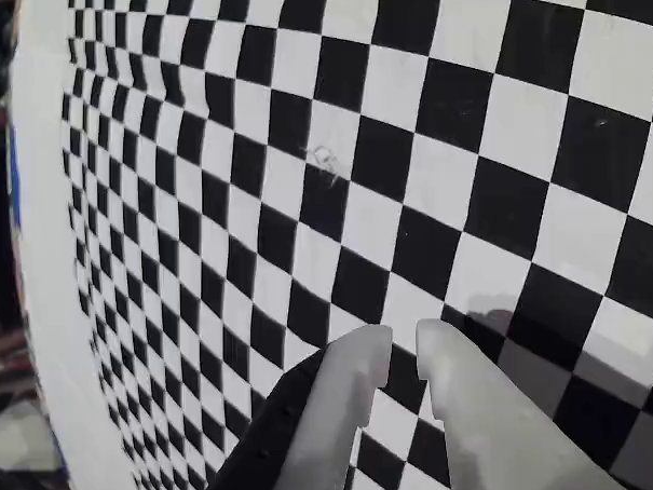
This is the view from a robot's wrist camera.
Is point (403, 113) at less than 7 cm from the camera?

Nope

